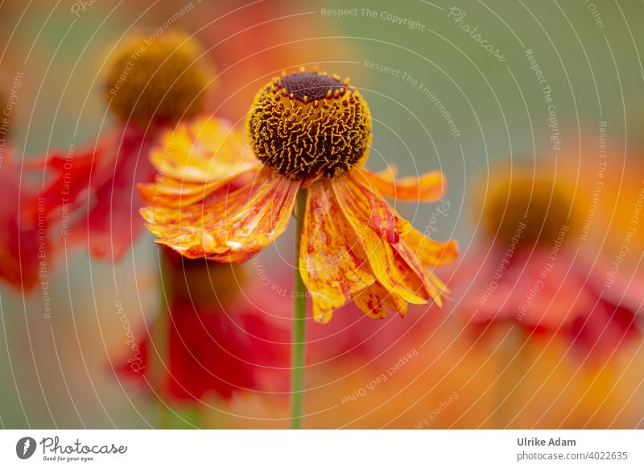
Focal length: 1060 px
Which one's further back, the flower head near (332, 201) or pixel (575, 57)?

pixel (575, 57)

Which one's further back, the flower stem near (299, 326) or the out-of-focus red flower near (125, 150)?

the out-of-focus red flower

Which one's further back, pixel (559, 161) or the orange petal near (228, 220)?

pixel (559, 161)

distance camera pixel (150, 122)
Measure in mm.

186 mm

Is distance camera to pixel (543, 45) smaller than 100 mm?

no

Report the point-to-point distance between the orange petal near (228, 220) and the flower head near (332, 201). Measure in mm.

16 mm

